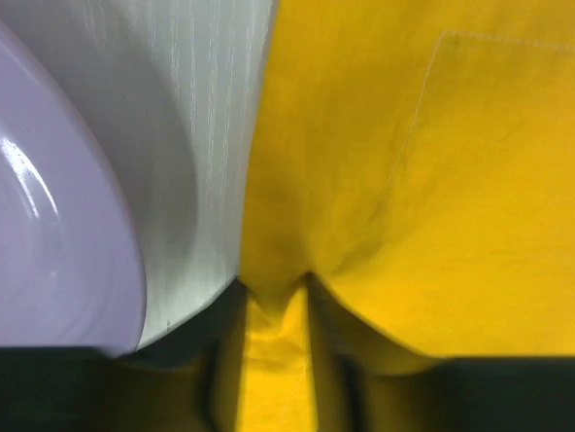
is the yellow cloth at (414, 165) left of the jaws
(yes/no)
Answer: no
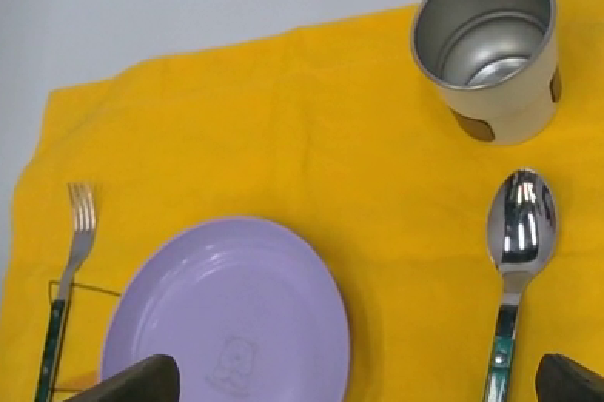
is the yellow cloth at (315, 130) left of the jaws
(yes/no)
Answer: yes
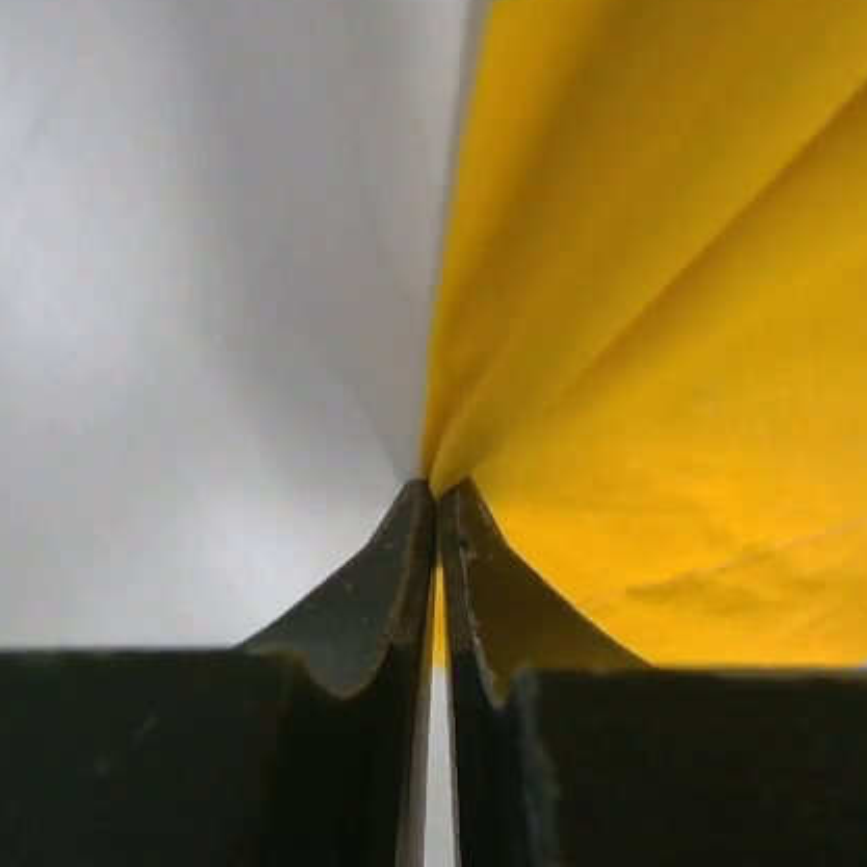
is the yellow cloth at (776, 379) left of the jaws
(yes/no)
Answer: no
